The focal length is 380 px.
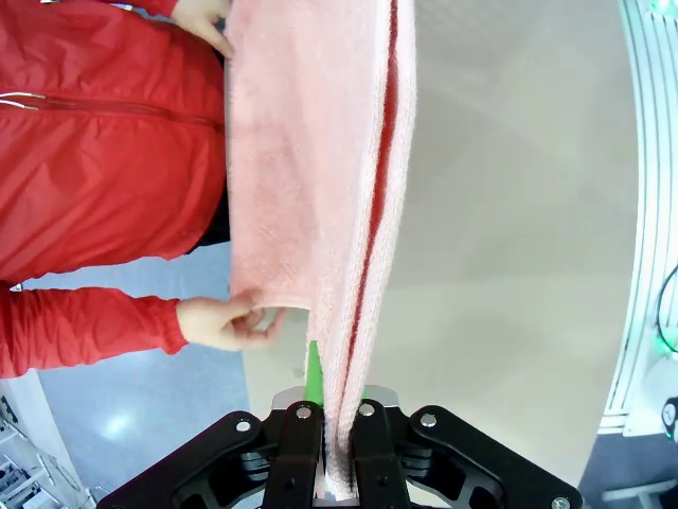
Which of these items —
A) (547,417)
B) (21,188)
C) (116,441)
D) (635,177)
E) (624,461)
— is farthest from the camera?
(116,441)

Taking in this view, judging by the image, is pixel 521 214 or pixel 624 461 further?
pixel 624 461

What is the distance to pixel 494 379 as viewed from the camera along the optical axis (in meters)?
0.511

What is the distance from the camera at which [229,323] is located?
47.8 cm

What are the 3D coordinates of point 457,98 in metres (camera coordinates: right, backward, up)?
(0.154, -0.452, 0.210)

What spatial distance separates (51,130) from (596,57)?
647mm

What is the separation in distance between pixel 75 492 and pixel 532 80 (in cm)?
450.8

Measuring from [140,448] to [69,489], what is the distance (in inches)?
74.99

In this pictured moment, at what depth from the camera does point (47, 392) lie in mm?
2443

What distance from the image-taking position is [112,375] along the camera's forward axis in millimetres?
2059

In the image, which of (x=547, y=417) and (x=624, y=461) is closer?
(x=547, y=417)

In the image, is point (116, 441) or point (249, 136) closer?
point (249, 136)

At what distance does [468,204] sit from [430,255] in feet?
0.278

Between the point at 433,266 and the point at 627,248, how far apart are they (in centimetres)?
28.1

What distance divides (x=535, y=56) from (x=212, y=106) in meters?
0.456

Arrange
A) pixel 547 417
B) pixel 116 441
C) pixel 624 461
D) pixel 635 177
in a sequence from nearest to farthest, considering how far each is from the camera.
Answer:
pixel 635 177, pixel 547 417, pixel 624 461, pixel 116 441

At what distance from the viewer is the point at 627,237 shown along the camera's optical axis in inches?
16.44

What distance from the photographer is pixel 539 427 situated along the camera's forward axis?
50.4 cm

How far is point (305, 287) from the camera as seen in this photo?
21.20 inches

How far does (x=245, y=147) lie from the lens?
1.759 ft

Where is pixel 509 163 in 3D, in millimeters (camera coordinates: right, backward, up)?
(219, -451, 124)

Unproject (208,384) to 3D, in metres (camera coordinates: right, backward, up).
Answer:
(-0.661, -1.814, -0.629)

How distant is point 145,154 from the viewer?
0.404 m
